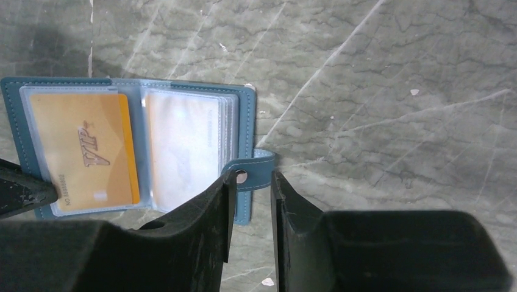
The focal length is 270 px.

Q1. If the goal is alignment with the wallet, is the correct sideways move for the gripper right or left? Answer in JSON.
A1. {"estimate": "left"}

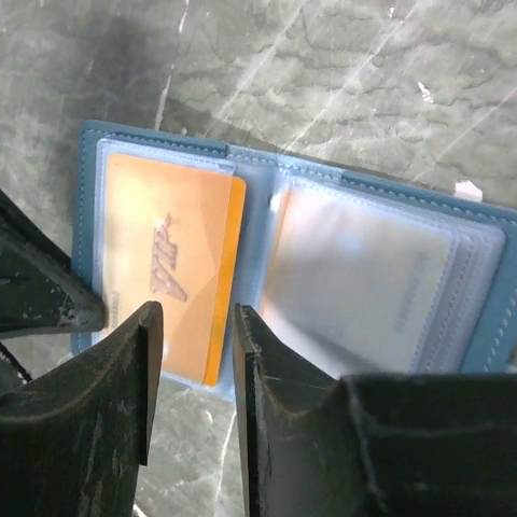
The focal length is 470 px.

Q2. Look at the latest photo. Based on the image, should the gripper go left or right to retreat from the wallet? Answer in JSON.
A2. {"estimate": "left"}

